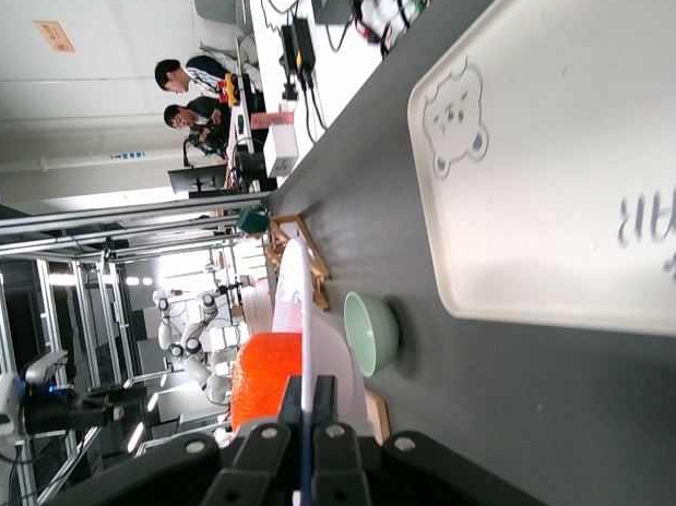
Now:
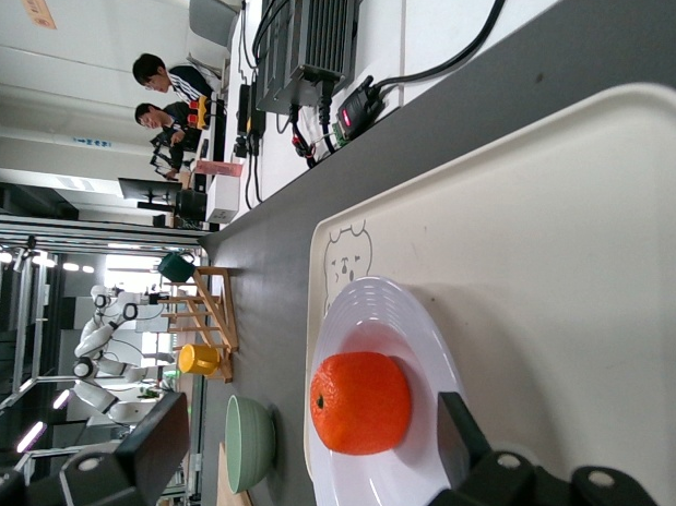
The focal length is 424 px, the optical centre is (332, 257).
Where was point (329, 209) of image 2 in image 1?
[418, 77]
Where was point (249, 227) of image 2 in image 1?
[319, 159]
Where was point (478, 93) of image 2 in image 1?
out of view
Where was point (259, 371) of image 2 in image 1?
[362, 277]
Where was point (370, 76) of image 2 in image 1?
out of view
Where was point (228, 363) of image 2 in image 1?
[322, 295]
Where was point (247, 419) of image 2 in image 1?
[369, 307]
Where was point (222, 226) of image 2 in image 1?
[280, 179]
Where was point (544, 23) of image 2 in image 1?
out of view
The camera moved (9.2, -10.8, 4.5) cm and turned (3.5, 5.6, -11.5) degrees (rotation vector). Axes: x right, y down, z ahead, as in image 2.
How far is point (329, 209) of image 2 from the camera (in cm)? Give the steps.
Match in image 1: (418, 77)
Lens distortion: small
With the camera's turn undone = (418, 77) rotated by (-3.5, -5.6, 11.5) degrees = (404, 125)
Shift in y = 125 - 209 = -84 px
Pixels from centre = 125 - 257 = -132 px
Depth = (focal length * move down - pixels from centre * move ahead) / shift = (424 * (-10.8) - (-132) * 4.5) / (-84) = (-4579.2 - (-594)) / (-84) = -3985.2 / (-84) = 47.4 cm
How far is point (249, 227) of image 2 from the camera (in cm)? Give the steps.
Match in image 1: (319, 159)
Lens distortion: small
With the camera's turn undone = (319, 159) rotated by (-3.5, -5.6, 11.5) degrees = (295, 181)
Shift in x = 295 - 249 = 46 px
Pixels from centre = 295 - 332 = -37 px
Depth = (focal length * move right - pixels from centre * move ahead) / shift = (424 * 9.2 - (-37) * 4.5) / 46 = (3900.8 - (-166.5)) / 46 = 4067.3 / 46 = 88.4 cm
